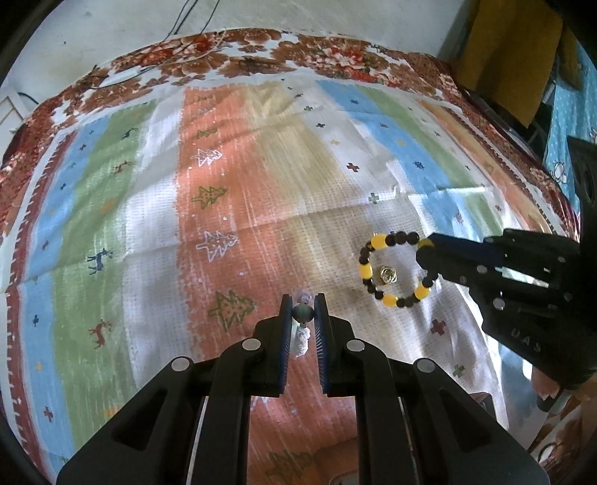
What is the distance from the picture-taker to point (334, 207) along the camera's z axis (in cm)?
26.1

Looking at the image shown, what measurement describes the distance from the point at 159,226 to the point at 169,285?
0.072 meters

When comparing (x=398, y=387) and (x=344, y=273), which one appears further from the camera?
(x=344, y=273)

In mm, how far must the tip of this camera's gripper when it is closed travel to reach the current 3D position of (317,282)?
85

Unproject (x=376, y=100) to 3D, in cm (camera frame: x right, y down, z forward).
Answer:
(18.7, -37.1, 47.5)

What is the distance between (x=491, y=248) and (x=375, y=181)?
0.205m

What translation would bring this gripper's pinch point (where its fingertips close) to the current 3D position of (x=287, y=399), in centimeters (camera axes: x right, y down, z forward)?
(-1.2, 8.9, 2.5)

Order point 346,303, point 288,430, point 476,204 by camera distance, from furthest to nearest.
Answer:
point 476,204 → point 346,303 → point 288,430

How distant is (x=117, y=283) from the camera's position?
17.3 cm

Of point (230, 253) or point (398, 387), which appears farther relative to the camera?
point (230, 253)

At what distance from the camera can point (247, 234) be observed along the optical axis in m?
0.229

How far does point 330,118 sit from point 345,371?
40.4cm

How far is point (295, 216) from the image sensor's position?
0.248 meters

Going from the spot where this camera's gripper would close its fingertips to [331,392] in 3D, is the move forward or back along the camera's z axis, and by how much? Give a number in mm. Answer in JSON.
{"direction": "back", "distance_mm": 66}

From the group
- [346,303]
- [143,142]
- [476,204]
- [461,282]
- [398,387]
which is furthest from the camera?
[476,204]

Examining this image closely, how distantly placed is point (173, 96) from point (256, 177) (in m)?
0.328

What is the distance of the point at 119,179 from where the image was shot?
23.7 cm

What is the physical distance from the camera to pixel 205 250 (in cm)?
21.3

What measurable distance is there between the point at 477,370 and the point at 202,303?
300mm

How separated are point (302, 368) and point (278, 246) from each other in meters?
0.118

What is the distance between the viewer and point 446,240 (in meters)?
0.136

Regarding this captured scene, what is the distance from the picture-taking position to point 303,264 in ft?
0.727

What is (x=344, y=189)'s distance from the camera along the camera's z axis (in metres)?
0.277

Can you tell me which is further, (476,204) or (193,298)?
(476,204)

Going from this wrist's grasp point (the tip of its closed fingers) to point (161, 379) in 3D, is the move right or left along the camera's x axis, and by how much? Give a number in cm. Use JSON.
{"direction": "left", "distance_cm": 4.6}

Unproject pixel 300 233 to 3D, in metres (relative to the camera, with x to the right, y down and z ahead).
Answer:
(-0.002, -0.013, 0.239)

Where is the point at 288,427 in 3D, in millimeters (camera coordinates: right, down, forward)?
(-11, 145, 142)
